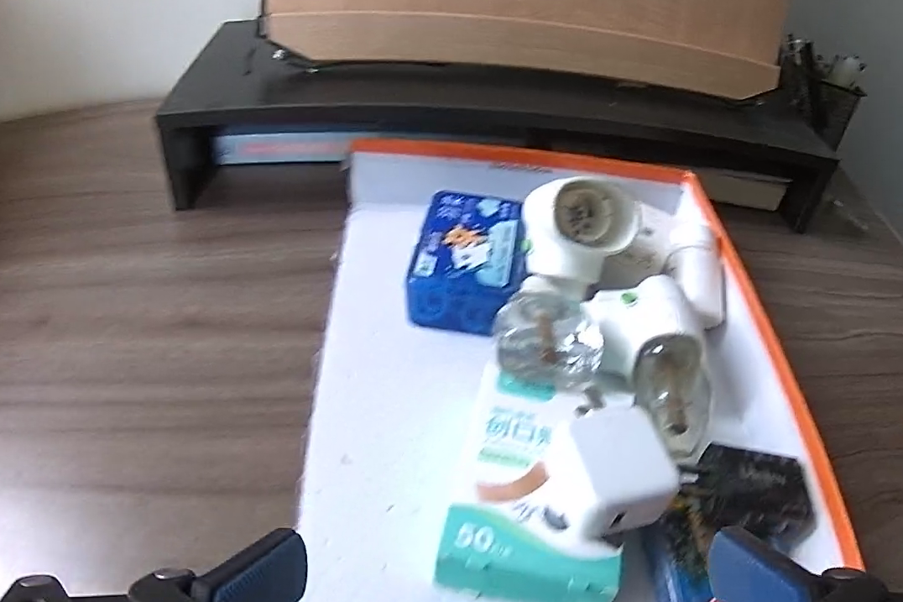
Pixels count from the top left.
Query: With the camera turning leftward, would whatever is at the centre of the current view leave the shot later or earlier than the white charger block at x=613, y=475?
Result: later
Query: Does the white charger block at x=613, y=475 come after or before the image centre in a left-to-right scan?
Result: after
